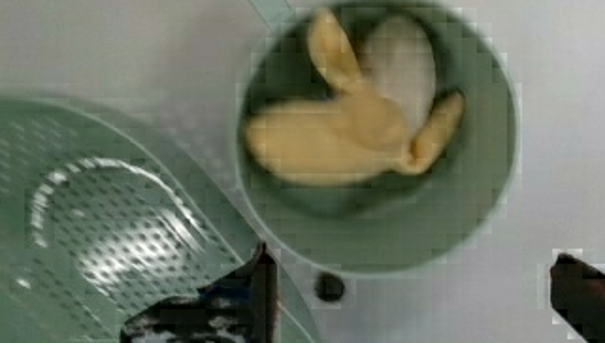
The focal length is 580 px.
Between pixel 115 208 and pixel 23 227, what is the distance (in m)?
0.053

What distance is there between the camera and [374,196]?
323mm

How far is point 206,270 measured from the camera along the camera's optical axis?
32.4 centimetres

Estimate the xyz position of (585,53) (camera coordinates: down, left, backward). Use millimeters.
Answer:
(-69, -165, -341)

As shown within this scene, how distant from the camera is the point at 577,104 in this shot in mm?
336

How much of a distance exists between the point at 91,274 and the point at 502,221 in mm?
234

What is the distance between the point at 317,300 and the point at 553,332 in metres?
0.127

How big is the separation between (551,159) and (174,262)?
0.724 feet

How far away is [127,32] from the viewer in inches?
13.51

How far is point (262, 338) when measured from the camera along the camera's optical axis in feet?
0.376

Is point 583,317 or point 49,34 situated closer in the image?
point 583,317

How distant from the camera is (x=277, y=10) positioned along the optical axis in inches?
13.50

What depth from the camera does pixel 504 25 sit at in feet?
1.127

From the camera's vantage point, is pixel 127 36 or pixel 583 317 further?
pixel 127 36

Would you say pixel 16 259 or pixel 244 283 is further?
pixel 16 259

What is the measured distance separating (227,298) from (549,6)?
11.83 inches

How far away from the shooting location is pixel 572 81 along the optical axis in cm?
33.8

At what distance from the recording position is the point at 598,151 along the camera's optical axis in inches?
13.02

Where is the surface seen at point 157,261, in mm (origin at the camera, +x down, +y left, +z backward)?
(51, 82, -329)

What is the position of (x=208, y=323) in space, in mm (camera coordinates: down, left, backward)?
(30, 18, -113)

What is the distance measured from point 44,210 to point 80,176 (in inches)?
1.12
